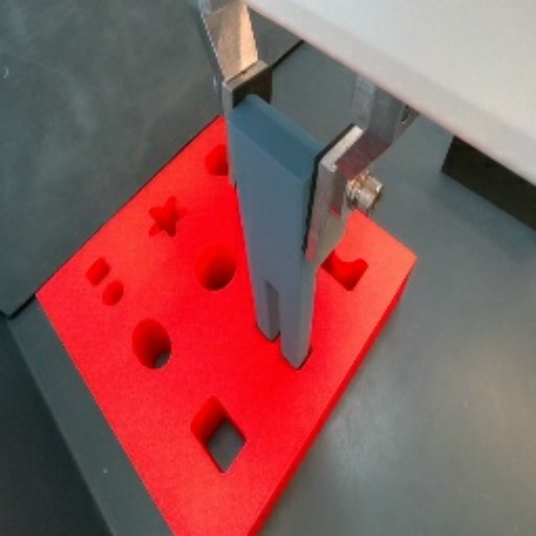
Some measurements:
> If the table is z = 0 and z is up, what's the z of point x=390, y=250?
Point x=390, y=250 is 0.048 metres above the table.
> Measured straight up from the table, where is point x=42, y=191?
Relative to the table, the height of point x=42, y=191 is 0.049 metres.
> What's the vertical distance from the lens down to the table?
The camera is 0.275 metres above the table.
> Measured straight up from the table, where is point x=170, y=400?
Relative to the table, the height of point x=170, y=400 is 0.049 metres.
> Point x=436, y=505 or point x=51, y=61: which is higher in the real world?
Of point x=436, y=505 and point x=51, y=61, point x=51, y=61 is higher.
